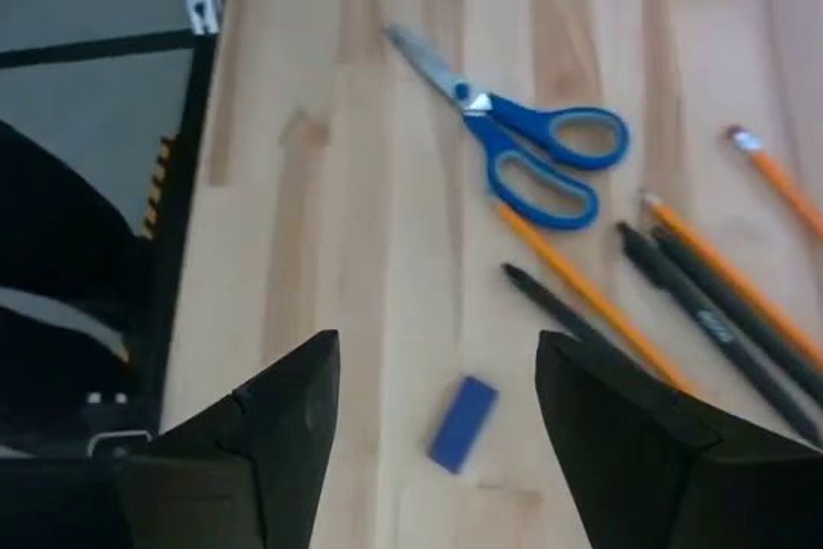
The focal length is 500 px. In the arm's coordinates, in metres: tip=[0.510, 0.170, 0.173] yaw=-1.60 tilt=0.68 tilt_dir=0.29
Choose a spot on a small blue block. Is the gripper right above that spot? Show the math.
Small blue block: pixel (462, 423)
Spot straight below the gripper: (497, 393)
Offset right in the picture ≈ -0.020 m
Offset up in the picture ≈ -0.016 m
Picture right, in the arm's axes = (cos(yaw), sin(yaw)) = (cos(-1.60), sin(-1.60)) = (-0.029, -1.000)
Picture up, in the arm's axes = (-sin(yaw), cos(yaw)) = (1.000, -0.029)
Move = offset right · picture right + offset up · picture up = -0.020 · (-0.029, -1.000) + (-0.016) · (1.000, -0.029) = (-0.015, 0.020) m
Goal = tip + move = (0.510, 0.170) + (-0.015, 0.020) = (0.495, 0.190) m
Distance to move = √((-0.015)² + 0.020²) = 0.025 m
Lined up (within 0.02 m)? 0.025 ≥ 0.02, so no
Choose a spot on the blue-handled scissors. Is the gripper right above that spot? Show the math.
Blue-handled scissors: pixel (515, 116)
Spot straight below the gripper: (497, 393)
Offset right in the picture ≈ 0.019 m
Offset up in the picture ≈ 0.163 m
Picture right, in the arm's axes = (cos(yaw), sin(yaw)) = (cos(-1.60), sin(-1.60)) = (-0.029, -1.000)
Picture up, in the arm's axes = (-sin(yaw), cos(yaw)) = (1.000, -0.029)
Move = offset right · picture right + offset up · picture up = 0.019 · (-0.029, -1.000) + 0.163 · (1.000, -0.029) = (0.162, -0.024) m
Goal = tip + move = (0.510, 0.170) + (0.162, -0.024) = (0.672, 0.146) m
Distance to move = √(0.162² + (-0.024)²) = 0.164 m
Lined up (within 0.02 m)? 0.164 ≥ 0.02, so no
